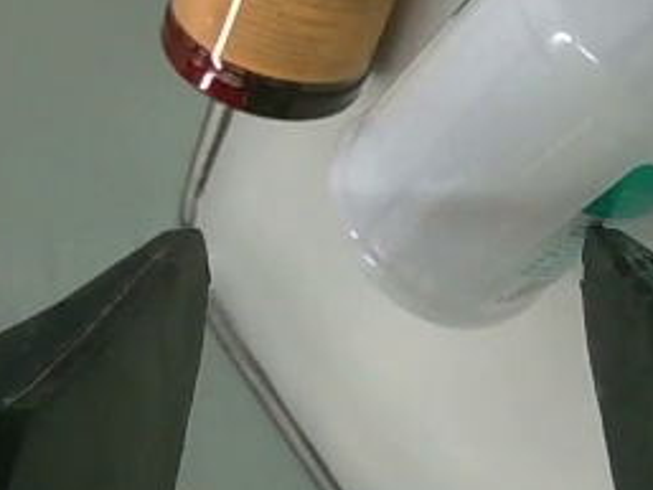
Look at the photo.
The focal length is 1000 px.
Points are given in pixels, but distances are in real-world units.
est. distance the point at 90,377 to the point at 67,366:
0.5 cm
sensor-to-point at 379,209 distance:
16.2 cm
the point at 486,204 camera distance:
14.9 cm
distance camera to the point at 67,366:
9.5 cm
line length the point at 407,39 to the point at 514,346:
6.8 cm
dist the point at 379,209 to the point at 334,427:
11.5 cm
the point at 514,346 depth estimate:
20.6 cm
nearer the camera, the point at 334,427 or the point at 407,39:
The point at 407,39
